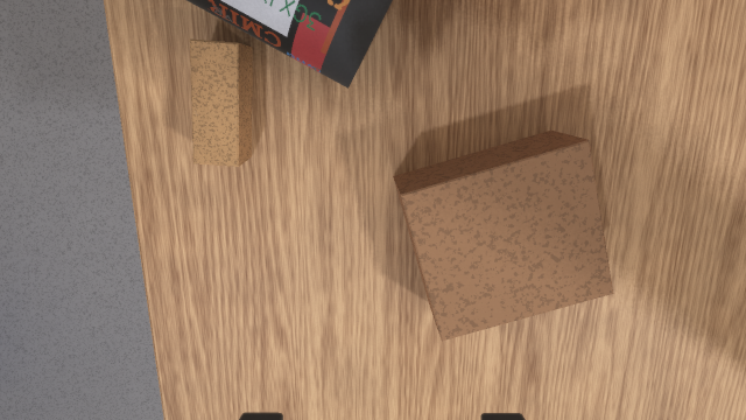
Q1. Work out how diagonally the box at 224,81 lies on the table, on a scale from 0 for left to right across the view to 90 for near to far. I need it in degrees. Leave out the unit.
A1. 86

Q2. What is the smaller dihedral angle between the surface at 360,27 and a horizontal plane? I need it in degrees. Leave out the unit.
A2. 15

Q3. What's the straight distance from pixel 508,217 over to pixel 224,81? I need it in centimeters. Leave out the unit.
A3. 15.5

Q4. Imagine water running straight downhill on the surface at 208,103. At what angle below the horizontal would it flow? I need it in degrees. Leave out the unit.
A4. 0

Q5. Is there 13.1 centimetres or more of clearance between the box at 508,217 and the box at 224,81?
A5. no

